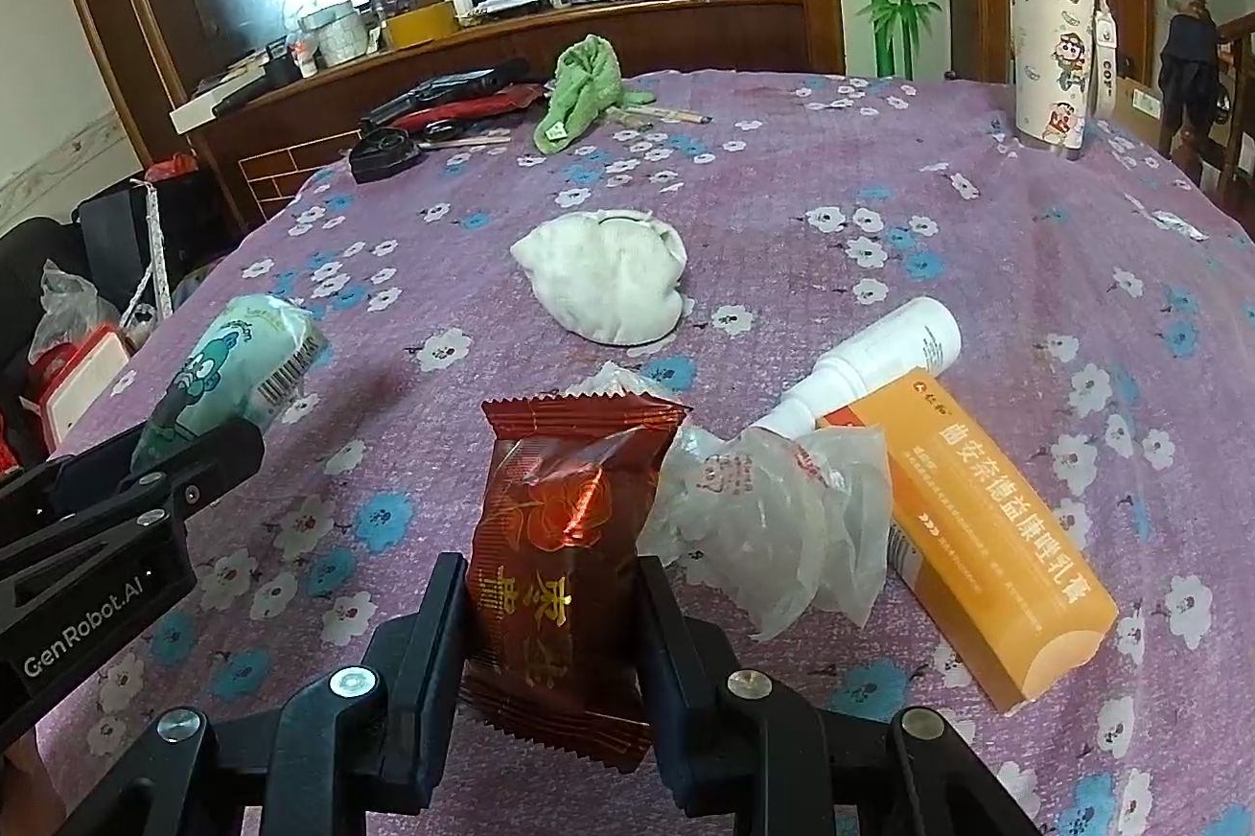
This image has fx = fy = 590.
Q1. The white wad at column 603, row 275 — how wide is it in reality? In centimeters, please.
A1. Roughly 6.3 centimeters.

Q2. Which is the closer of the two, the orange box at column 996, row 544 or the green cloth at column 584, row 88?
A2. The closer one is the orange box.

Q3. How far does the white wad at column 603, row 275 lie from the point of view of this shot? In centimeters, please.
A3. Approximately 22.6 centimeters.

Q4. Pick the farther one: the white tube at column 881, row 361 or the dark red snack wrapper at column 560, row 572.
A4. The white tube is deeper.

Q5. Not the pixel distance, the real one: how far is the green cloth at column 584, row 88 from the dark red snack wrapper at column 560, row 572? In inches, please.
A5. Roughly 18.8 inches in a straight line.

